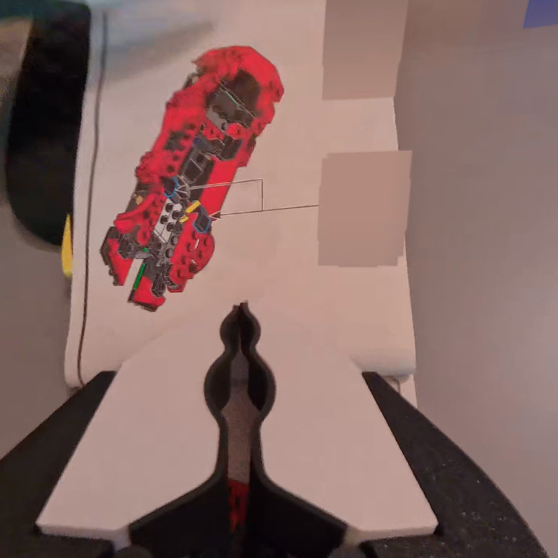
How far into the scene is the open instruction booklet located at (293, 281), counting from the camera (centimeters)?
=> about 15.1 cm
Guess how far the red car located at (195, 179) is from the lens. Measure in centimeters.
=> about 17.4 cm
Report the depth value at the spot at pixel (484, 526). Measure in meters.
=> about 0.062 m
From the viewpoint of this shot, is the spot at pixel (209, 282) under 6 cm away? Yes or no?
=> no
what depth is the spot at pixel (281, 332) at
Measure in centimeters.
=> about 10.8 cm
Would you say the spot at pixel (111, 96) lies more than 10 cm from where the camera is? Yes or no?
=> yes
